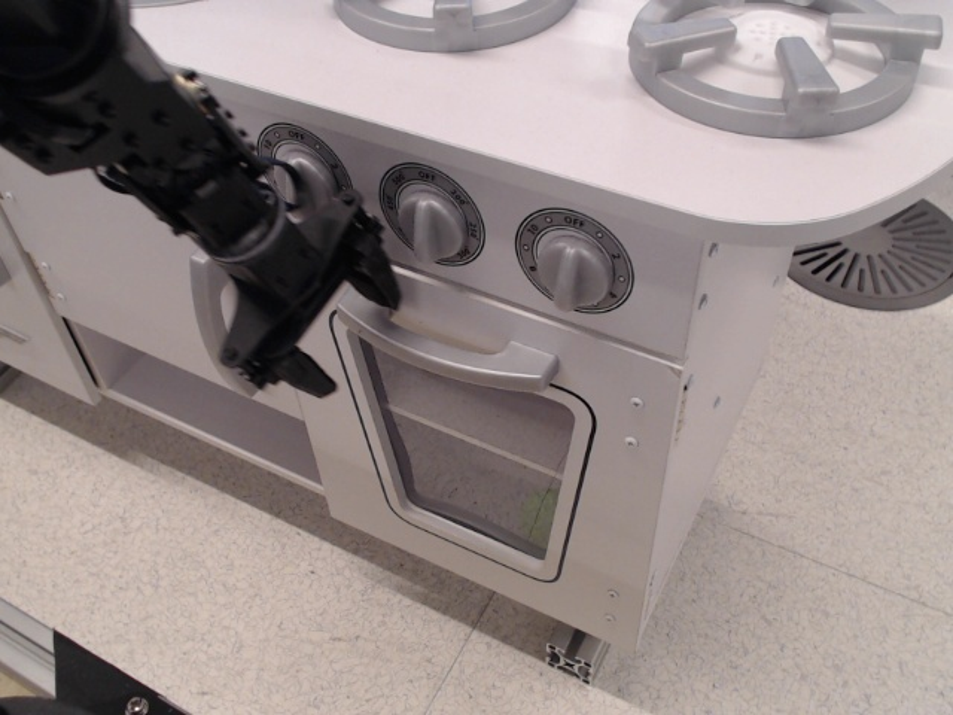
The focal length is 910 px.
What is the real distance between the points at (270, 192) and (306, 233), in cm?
4.7
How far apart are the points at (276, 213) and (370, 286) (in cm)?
9.7
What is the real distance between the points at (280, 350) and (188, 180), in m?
0.098
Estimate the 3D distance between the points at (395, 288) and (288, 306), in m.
0.070
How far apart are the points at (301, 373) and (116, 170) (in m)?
0.141
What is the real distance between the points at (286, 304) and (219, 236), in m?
0.054
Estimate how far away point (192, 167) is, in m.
0.361
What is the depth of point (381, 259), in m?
0.450
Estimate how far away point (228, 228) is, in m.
0.372
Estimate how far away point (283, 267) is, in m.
0.402
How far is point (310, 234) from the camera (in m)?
0.434
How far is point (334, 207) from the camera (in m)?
0.437
